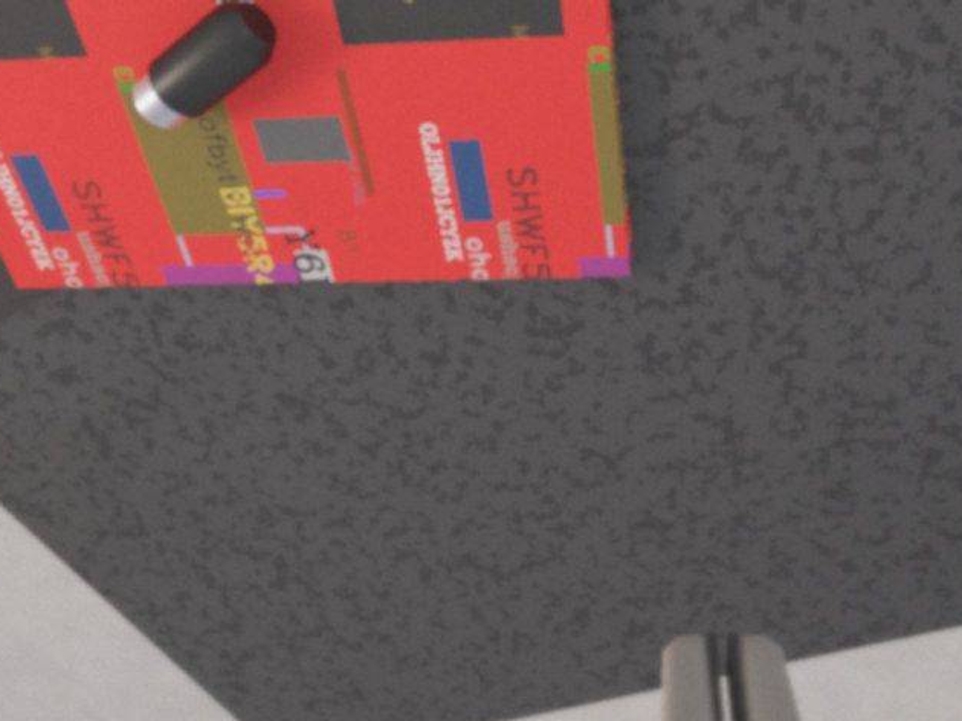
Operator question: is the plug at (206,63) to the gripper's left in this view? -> yes
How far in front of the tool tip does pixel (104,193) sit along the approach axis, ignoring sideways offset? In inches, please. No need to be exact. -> About 12 inches, forward only.
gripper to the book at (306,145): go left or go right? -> Left, I think.
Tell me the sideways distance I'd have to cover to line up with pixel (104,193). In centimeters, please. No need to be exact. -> Something like 20 centimeters left.
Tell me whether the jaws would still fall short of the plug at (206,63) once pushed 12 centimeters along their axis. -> yes
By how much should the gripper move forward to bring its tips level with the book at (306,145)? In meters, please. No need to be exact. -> Looks like 0.30 meters.
